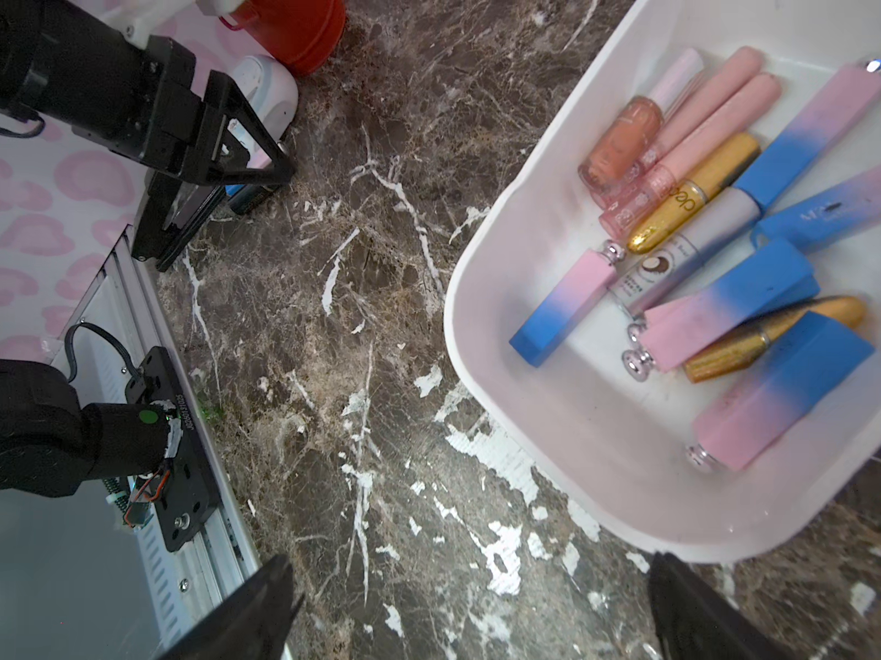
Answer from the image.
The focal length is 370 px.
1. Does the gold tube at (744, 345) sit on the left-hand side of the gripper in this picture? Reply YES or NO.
NO.
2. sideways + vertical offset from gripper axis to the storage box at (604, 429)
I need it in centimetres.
7.4 centimetres to the right, 5.1 centimetres down.
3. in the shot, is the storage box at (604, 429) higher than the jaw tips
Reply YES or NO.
YES.
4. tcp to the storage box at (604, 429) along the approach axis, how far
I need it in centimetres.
About 10.1 centimetres.
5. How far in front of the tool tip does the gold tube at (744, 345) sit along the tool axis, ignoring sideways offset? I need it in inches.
About 3.6 inches.
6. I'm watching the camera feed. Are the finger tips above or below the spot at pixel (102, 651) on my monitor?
Above.
